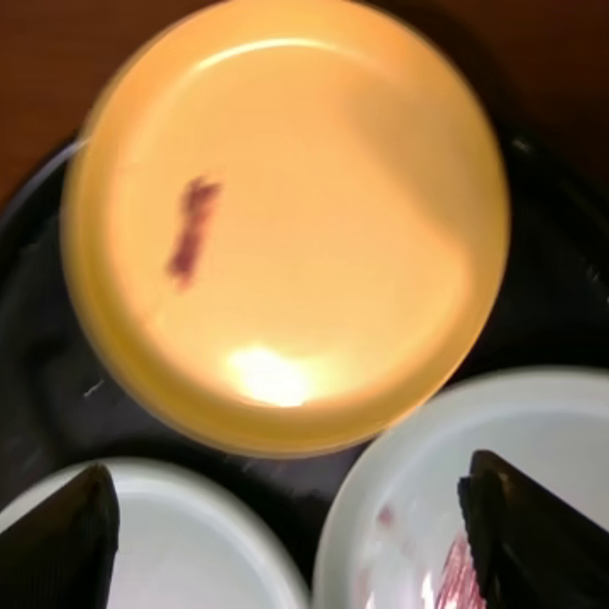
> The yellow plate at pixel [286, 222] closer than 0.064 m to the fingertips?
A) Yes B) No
B)
